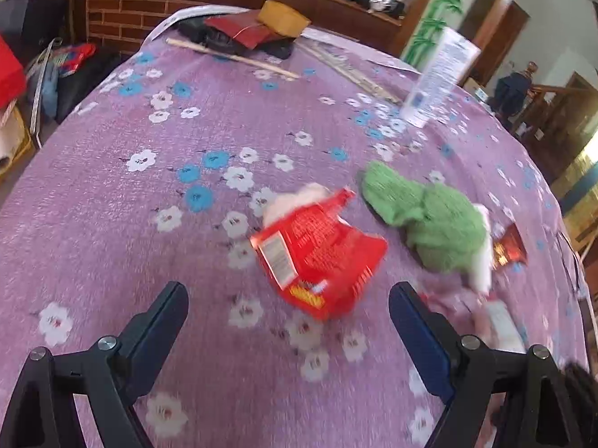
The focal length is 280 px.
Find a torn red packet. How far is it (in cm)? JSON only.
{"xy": [317, 261], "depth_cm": 17.7}
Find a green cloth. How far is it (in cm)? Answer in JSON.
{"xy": [444, 228], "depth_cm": 18.1}
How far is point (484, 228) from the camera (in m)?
0.183
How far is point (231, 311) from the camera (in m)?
0.148
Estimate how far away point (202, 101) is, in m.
0.256
